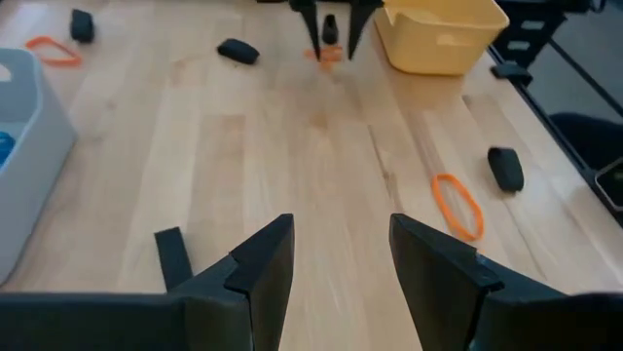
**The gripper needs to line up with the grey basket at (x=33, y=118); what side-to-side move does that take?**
0.236 m left, approximately.

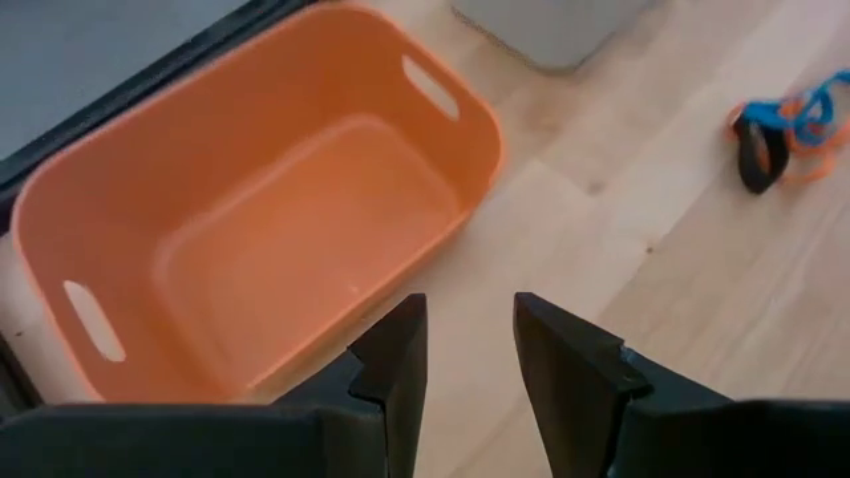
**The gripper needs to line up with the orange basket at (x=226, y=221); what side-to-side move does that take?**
0.138 m left, approximately.

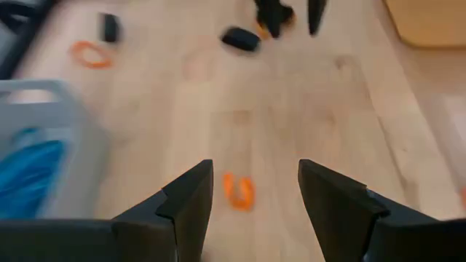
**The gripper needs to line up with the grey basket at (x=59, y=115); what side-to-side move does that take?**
0.209 m left, approximately.

